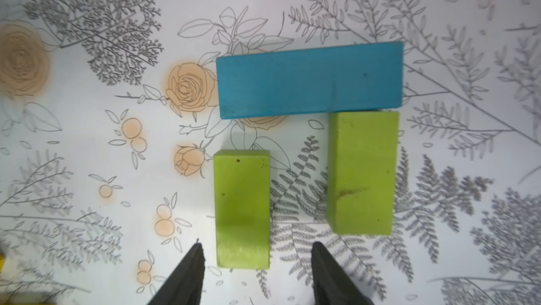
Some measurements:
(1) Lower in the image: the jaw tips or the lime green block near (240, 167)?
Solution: The jaw tips are lower in the image.
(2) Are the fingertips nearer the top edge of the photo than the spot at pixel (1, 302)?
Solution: Yes.
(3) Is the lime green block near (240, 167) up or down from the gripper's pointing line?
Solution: To aim directly at the lime green block near (240, 167), the end effector must shift, in its own frame, up.
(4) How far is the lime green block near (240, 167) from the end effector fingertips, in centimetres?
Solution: The fingertips are 3.8 cm from the lime green block near (240, 167).
